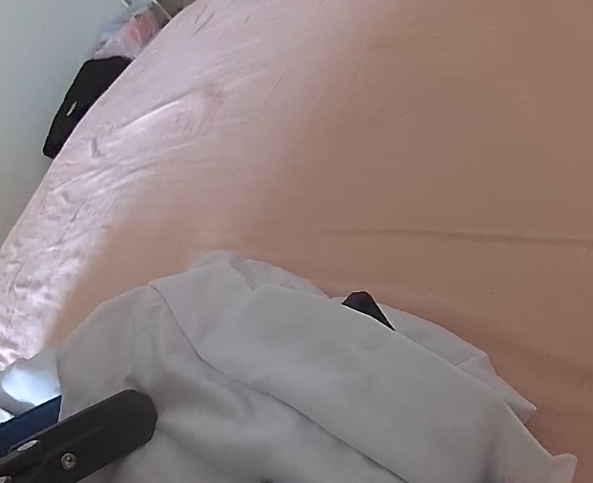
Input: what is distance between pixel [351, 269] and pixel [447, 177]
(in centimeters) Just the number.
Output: 6.7
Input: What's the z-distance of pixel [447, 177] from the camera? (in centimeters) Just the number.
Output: 22.6
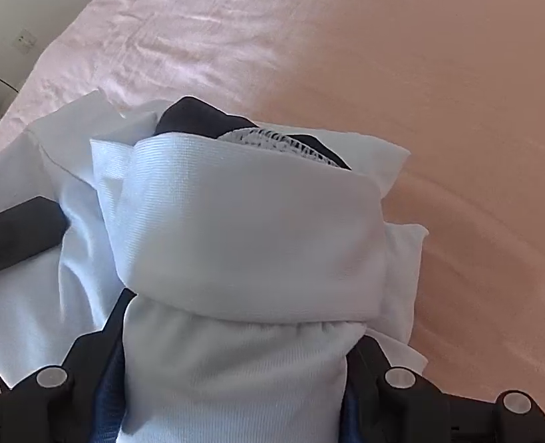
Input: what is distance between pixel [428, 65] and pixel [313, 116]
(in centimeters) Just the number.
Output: 8.6
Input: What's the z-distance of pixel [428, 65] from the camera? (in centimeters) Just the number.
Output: 24.2
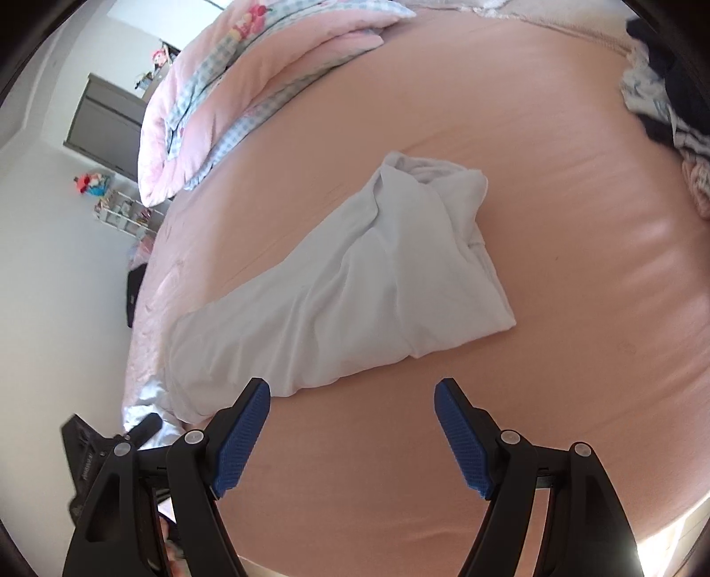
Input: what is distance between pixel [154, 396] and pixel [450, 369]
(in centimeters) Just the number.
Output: 42.3
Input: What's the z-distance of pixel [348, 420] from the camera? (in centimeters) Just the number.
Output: 16.9
